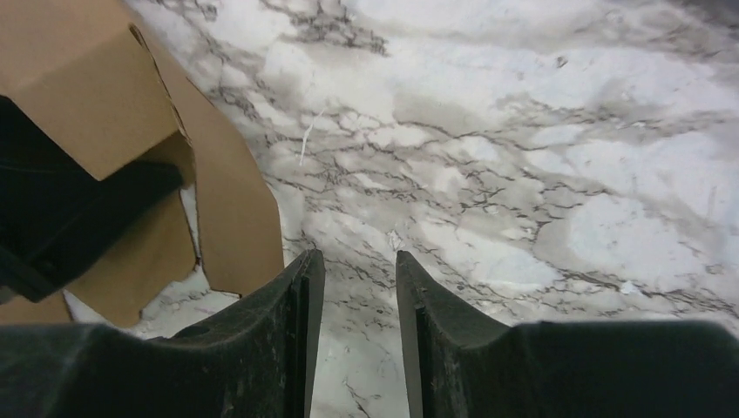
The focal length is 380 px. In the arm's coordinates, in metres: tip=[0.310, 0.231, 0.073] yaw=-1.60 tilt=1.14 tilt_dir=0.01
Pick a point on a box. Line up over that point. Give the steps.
Box: pixel (93, 80)
Going straight down, the gripper lands at: (373, 274)
Error right in the picture ≈ -0.094 m
Error up in the picture ≈ 0.063 m
Picture right, in the arm's axes = (cos(yaw), sin(yaw)) = (cos(-1.60), sin(-1.60)) = (-0.029, -1.000)
Picture up, in the arm's axes = (-sin(yaw), cos(yaw)) = (1.000, -0.029)
Move = error right × picture right + error up × picture up = -0.094 × (-0.029, -1.000) + 0.063 × (1.000, -0.029) = (0.066, 0.092) m
Goal = tip + move = (0.310, 0.231) + (0.066, 0.092) = (0.376, 0.323) m
Distance to move = √(0.066² + 0.092²) = 0.113 m
Already lined up (within 0.02 m)? 0.113 ≥ 0.02, so no
